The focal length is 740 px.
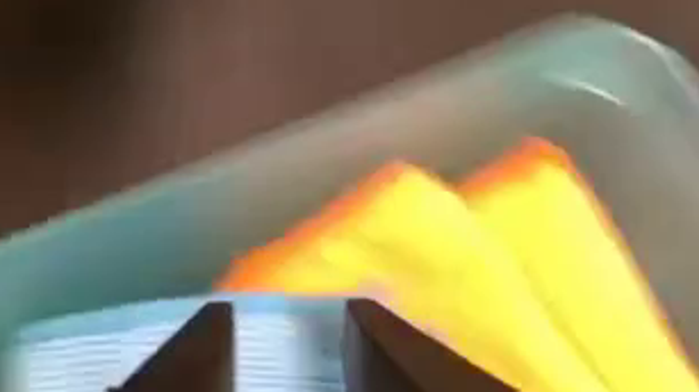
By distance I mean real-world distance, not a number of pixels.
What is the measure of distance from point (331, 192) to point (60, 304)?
0.288 ft

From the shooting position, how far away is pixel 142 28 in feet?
0.809

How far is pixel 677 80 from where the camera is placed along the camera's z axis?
265 millimetres

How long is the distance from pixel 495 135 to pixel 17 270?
6.06 inches

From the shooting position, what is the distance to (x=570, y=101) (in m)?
0.256

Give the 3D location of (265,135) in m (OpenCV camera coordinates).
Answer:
(-0.028, -0.019, 0.236)

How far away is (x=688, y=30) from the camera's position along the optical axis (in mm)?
274

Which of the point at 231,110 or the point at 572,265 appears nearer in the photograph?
the point at 572,265

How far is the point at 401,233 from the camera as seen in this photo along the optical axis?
0.173 meters

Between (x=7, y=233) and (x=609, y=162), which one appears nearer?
(x=7, y=233)

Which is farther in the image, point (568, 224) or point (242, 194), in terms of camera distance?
point (242, 194)

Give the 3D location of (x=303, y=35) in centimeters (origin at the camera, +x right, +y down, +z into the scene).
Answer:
(-1.6, -5.5, 25.4)

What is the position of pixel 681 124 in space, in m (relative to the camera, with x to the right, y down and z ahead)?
(0.104, -0.023, 0.258)

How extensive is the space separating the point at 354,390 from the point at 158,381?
3.2 cm

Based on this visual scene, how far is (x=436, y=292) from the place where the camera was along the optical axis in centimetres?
16.8

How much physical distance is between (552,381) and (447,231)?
0.128 feet

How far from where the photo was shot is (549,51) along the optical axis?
0.865 ft

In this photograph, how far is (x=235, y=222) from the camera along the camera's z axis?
22.2 centimetres

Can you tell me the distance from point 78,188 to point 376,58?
4.22 inches

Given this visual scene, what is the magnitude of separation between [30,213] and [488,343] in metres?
0.137

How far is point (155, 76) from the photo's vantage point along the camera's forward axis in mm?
239
